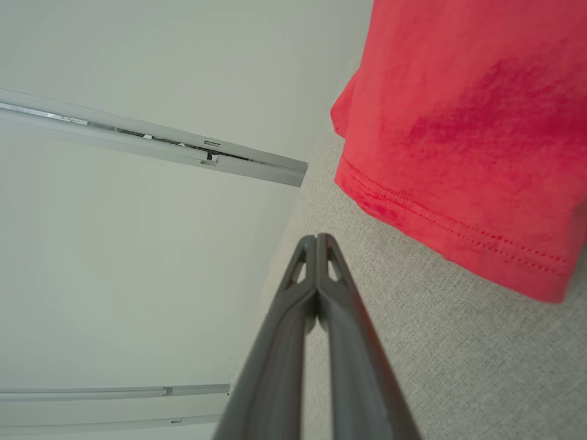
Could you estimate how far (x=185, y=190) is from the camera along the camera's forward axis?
2.516 feet

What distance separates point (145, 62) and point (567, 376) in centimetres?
73.2

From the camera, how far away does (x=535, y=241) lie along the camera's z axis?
109 millimetres

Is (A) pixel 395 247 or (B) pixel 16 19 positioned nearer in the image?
(A) pixel 395 247

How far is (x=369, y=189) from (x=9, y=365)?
139.6 cm

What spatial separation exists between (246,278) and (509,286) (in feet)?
2.981

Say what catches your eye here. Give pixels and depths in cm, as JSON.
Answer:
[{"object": "garment", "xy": [496, 123], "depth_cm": 12.2}]

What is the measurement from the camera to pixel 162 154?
705 mm

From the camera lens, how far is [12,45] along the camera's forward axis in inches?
21.27

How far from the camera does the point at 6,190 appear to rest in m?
0.688

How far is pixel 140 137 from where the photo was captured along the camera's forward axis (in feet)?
2.214

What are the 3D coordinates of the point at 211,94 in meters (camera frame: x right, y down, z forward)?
(-0.175, -0.270, 0.654)

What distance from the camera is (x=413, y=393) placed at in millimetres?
190

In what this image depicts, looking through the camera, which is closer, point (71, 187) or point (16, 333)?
point (71, 187)

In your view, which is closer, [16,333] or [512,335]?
[512,335]

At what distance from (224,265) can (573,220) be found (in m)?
0.895

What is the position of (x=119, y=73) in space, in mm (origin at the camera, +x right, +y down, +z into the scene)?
(-345, -290, 602)

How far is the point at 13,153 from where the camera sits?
0.645 meters
